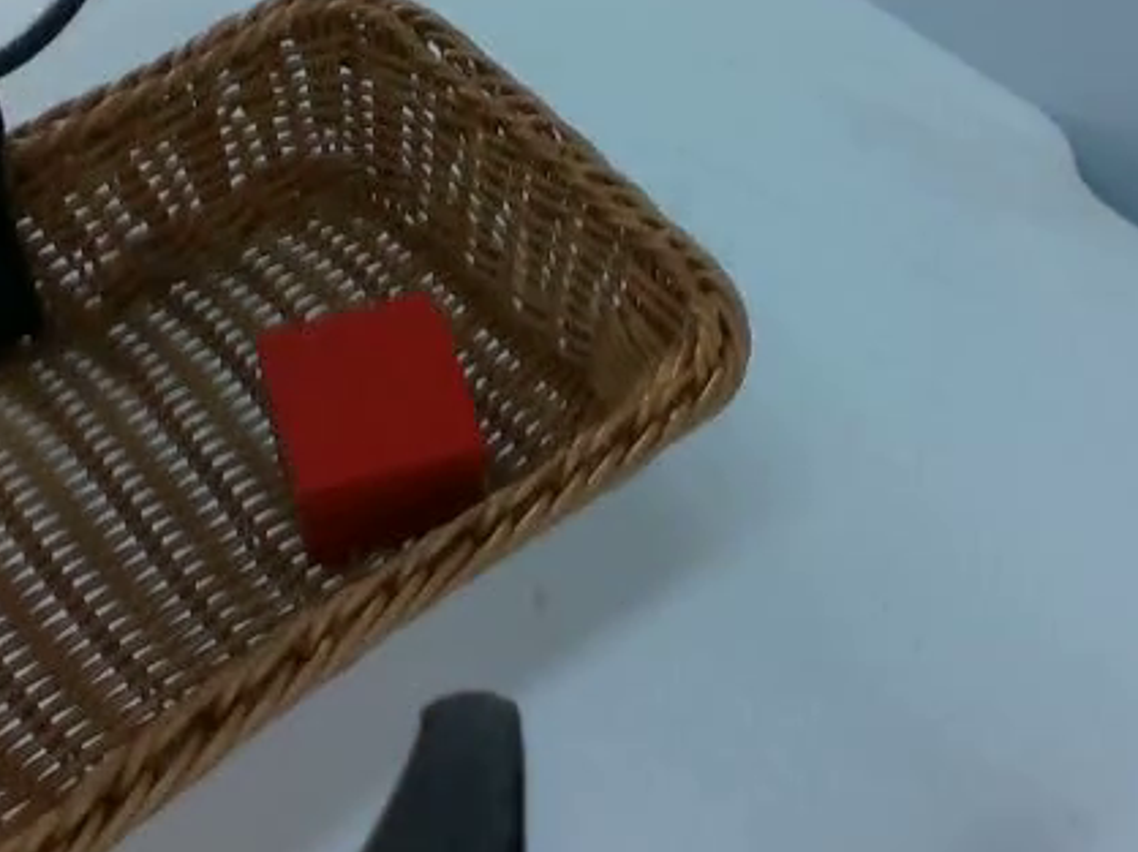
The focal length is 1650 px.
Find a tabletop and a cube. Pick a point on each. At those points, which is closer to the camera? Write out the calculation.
Tabletop: at (965, 477), depth ≈ 65.0 cm
Cube: at (374, 426), depth ≈ 51.5 cm
Depths: 51.5 < 65.0
Answer: cube
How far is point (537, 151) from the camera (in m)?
0.562
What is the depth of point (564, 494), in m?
0.464
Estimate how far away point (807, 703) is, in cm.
57.7
